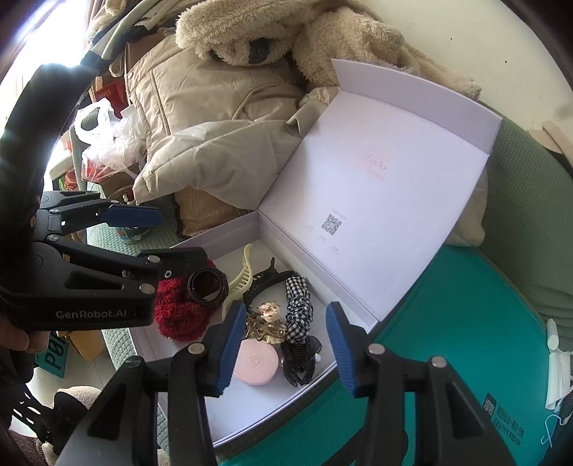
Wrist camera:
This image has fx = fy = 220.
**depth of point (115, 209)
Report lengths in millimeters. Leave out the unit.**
134

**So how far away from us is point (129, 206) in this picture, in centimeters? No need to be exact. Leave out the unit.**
15

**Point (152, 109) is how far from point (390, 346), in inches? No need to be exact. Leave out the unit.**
20

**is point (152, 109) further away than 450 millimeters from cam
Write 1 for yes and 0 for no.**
0

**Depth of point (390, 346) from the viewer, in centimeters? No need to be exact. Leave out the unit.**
24

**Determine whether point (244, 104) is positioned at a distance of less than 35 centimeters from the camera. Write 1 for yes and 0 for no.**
1

